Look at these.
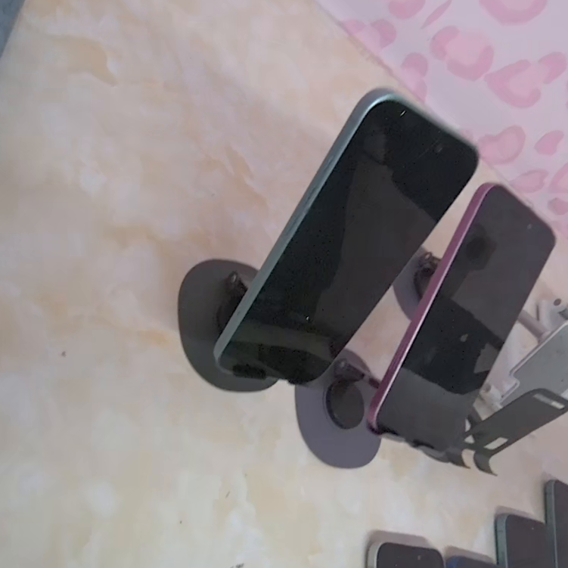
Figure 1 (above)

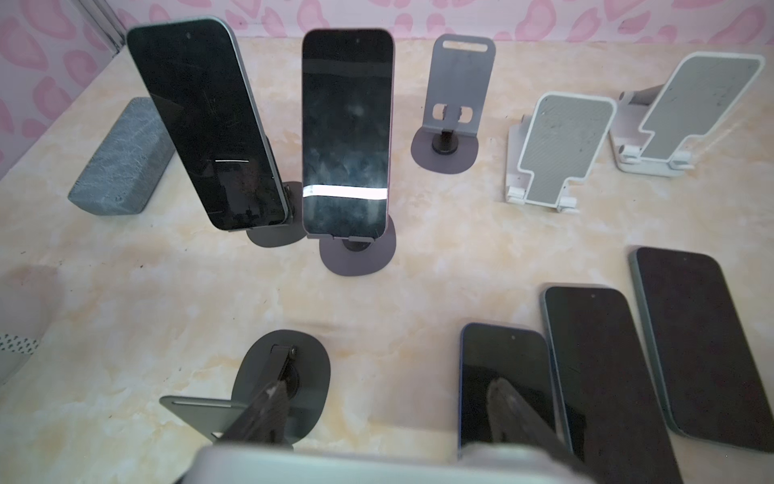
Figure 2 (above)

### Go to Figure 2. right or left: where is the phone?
Left

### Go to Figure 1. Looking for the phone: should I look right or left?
Right

